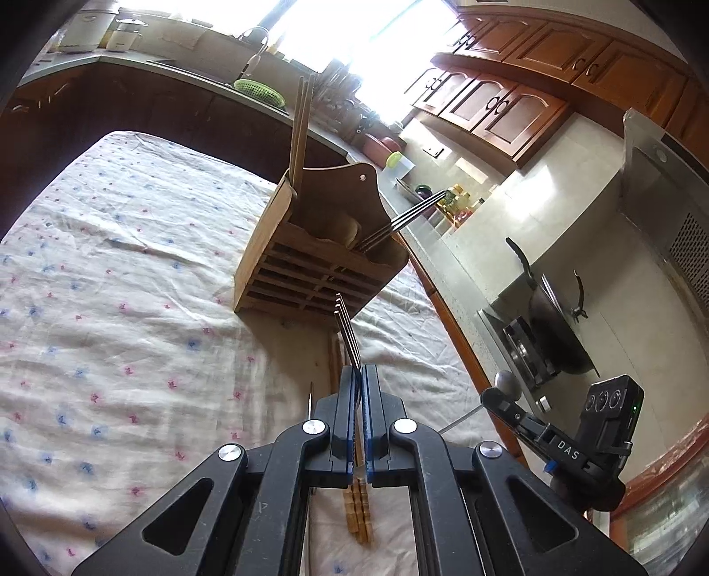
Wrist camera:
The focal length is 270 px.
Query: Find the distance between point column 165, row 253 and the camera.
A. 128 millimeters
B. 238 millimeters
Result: B
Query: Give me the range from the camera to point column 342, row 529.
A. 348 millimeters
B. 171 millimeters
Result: B
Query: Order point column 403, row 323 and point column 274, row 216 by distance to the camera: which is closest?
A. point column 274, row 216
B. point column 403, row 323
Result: A
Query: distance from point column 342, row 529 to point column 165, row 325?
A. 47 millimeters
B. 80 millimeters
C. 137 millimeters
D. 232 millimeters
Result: D
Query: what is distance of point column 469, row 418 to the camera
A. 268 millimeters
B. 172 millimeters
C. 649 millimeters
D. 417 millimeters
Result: D
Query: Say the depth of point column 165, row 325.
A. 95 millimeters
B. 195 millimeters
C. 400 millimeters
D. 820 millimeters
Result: B
